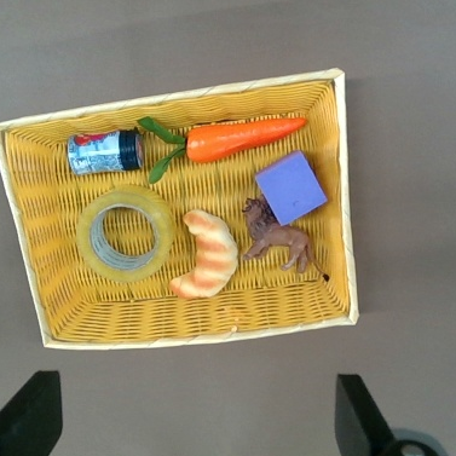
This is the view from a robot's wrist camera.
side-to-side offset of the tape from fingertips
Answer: Left: 128 millimetres.
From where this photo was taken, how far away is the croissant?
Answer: 577 millimetres.
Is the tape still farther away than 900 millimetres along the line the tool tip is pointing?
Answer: Nope.
